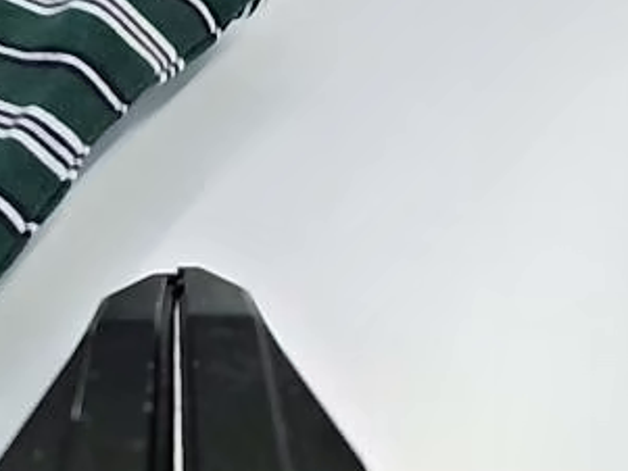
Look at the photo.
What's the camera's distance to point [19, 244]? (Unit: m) That's 0.150 metres.
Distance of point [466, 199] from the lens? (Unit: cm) Roughly 19.5 centimetres.
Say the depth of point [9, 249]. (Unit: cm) Close to 13.9 centimetres.
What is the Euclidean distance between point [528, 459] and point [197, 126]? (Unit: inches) Around 4.8 inches.
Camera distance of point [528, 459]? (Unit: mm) It's 161 millimetres away.
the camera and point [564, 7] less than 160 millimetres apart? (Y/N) N
